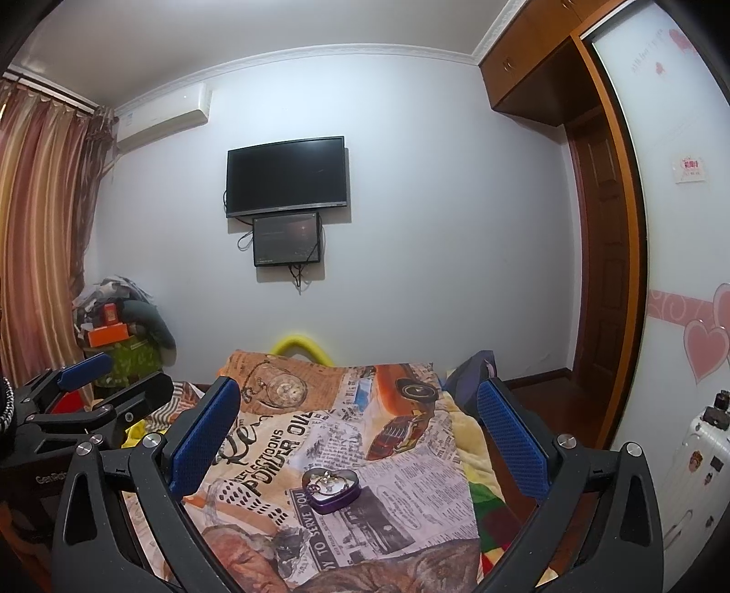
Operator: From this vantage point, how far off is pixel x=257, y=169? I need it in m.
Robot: Around 1.46m.
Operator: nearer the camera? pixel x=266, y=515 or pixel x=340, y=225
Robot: I'd say pixel x=266, y=515.
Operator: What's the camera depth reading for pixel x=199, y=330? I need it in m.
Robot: Around 1.65m.
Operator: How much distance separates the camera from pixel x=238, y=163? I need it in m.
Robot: That's 1.45m.
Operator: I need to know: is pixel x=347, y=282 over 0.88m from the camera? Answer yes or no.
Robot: Yes.
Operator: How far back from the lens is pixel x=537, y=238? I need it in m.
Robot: Close to 1.64m.
